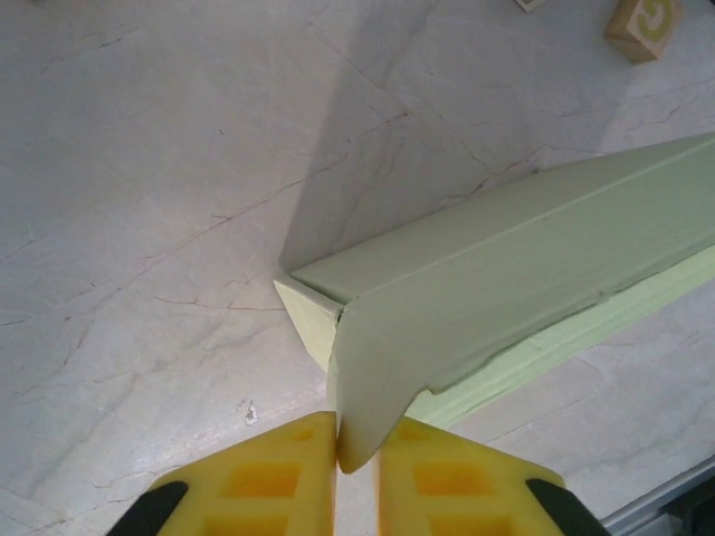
Depth aside, aligning with the small wooden cube seen at [641, 27] needs a move of 15.1 centimetres to the right and 8.7 centimetres up.
Ignoring sideways offset, the small wooden cube seen at [641, 27] is ahead of the fingertips along the gripper's pointing direction by 19.1 centimetres.
